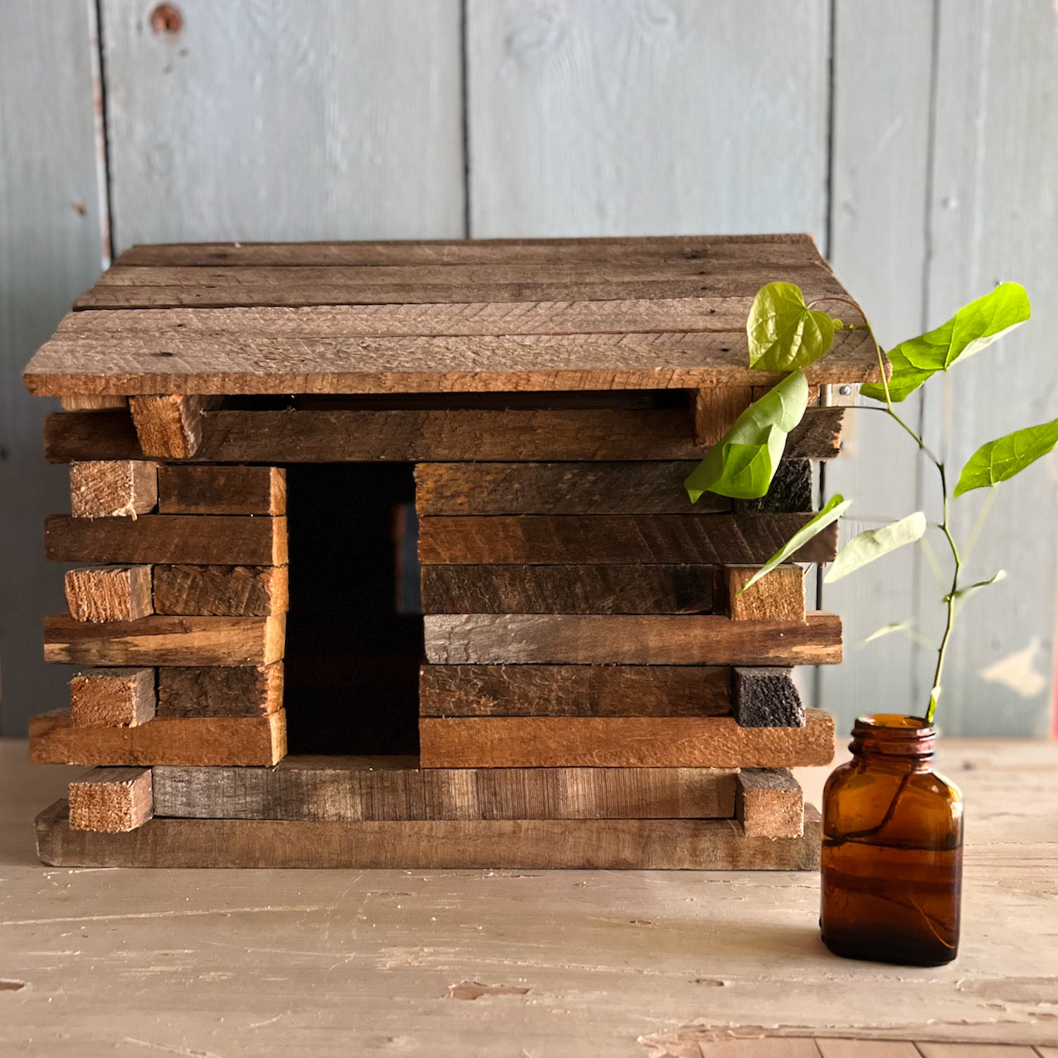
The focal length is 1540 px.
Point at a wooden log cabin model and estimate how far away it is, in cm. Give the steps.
Pixel: (431, 559)
Opposite edges: (57, 559), (831, 552)
Apparent span = √((831 − 57)² + (559 − 552)²) = 774 px
Actual span ≈ 29.3 cm
Depth = focal length × actual span ÷ apparent span = 1540 × 29.3 ÷ 774 = 58.3 cm
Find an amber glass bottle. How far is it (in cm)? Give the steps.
Pixel: (892, 849)
Opposite edges: (888, 713), (894, 960)
Apparent span = √((894 − 888)² + (960 − 713)²) = 247 px
Actual span ≈ 8.3 cm
Depth = focal length × actual span ÷ apparent span = 1540 × 8.3 ÷ 247 = 51.7 cm
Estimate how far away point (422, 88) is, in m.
0.73
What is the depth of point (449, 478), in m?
0.58
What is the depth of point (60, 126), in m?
0.74
